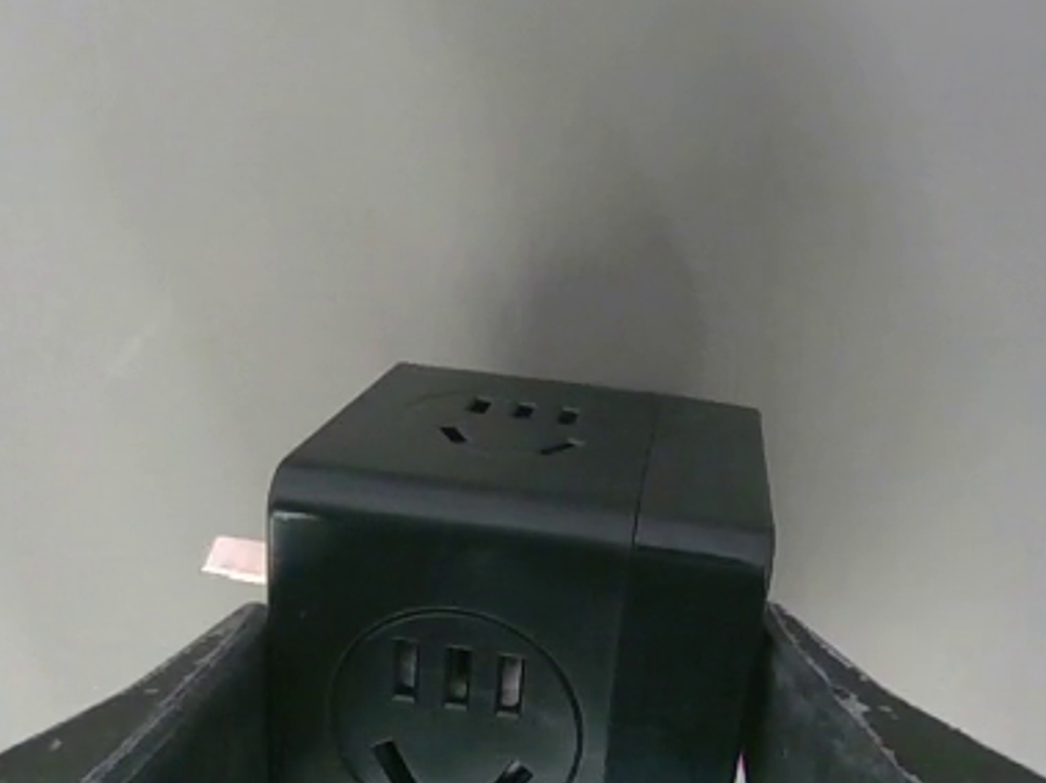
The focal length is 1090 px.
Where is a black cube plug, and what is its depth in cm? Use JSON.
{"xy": [520, 566], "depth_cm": 12.2}
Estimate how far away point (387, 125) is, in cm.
19.8
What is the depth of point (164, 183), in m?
0.216
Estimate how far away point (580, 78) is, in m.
0.184
